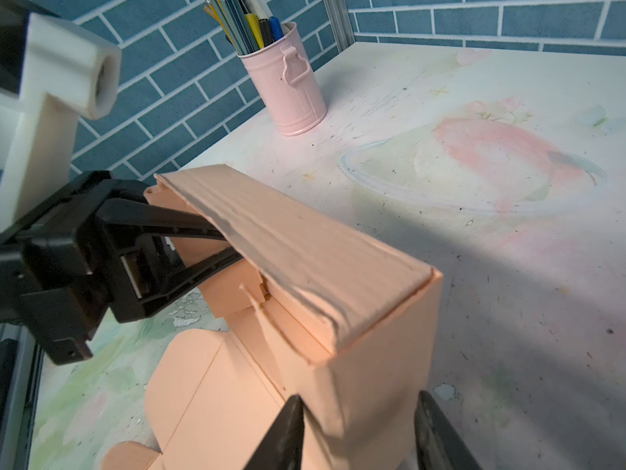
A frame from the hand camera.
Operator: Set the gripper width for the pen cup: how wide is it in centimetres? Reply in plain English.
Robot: The pen cup: about 8.8 centimeters.
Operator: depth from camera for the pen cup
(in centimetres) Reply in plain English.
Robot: 38.2 centimeters or so.
